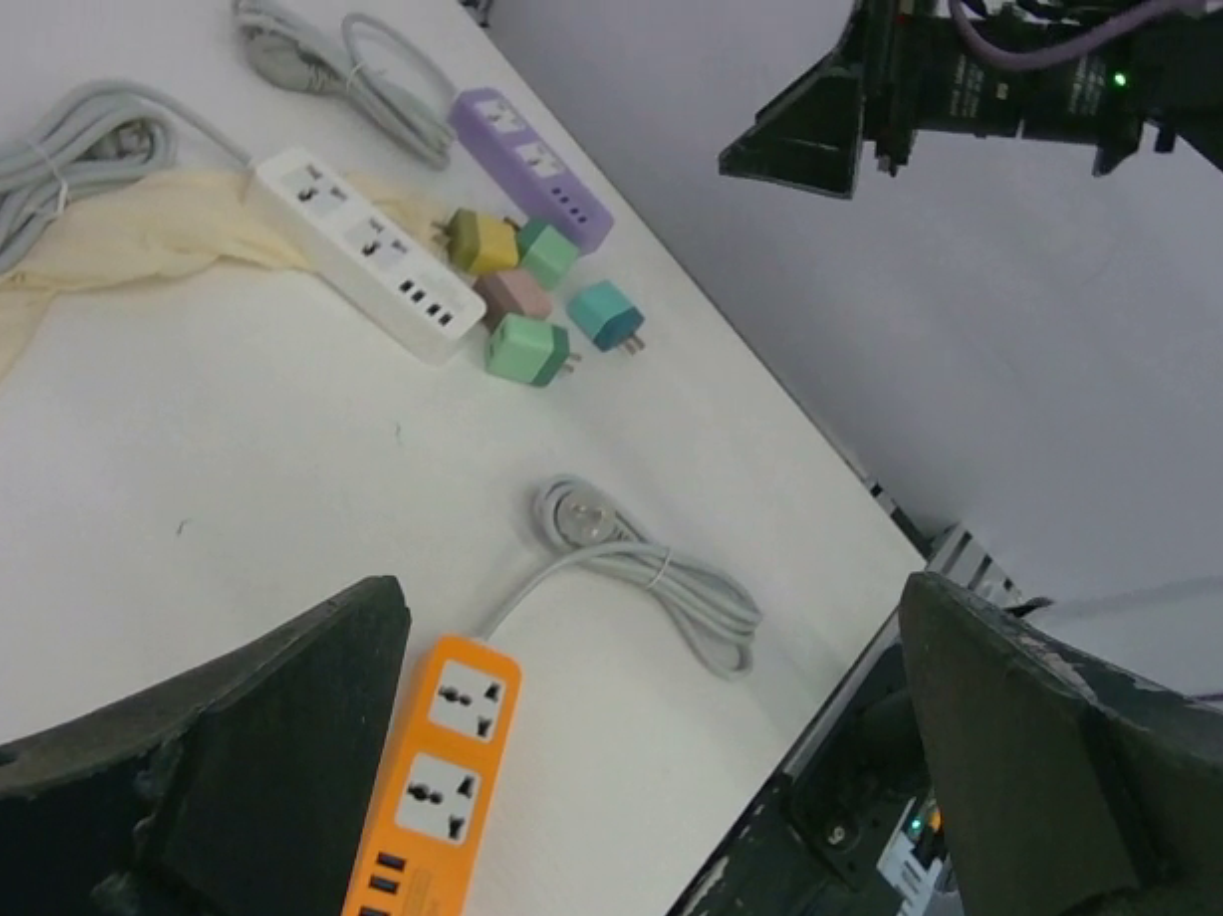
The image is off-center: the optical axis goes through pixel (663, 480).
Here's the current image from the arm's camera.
Please provide the camera-relative position of the teal plug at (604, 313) as an (x, y, z) triple in cm, using the convention x forward, y right, z down. -> (65.3, -4.4, -12.7)
